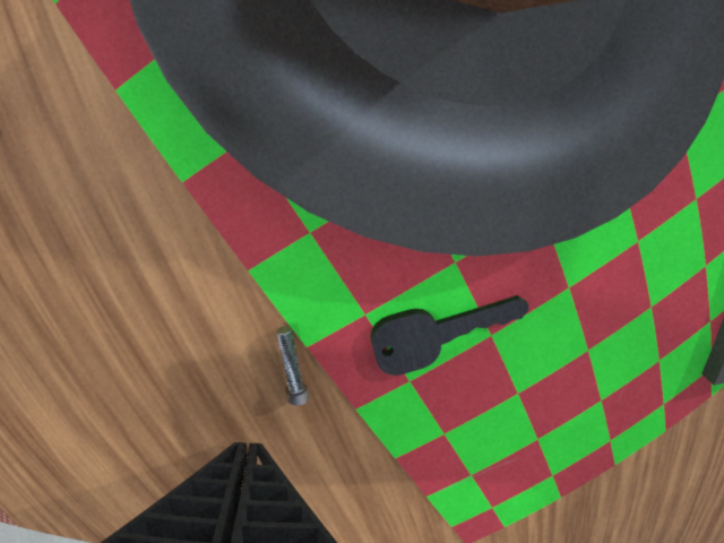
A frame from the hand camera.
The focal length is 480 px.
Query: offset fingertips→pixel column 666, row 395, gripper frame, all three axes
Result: Right: 19.2 cm, up: 0.3 cm, forward: 1.1 cm.
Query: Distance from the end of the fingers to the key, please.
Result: 7.7 cm.
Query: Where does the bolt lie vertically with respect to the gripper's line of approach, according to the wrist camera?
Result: Up: 3.7 cm.
